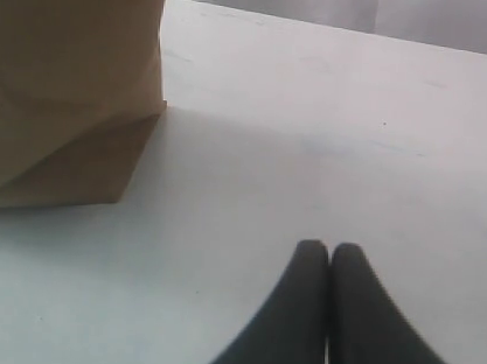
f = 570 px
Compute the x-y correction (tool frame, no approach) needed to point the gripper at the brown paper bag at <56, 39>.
14.5 cm to the left and 1.0 cm up to line up with the brown paper bag at <56, 39>.

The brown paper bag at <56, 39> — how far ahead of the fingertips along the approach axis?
About 21.2 cm, forward only.

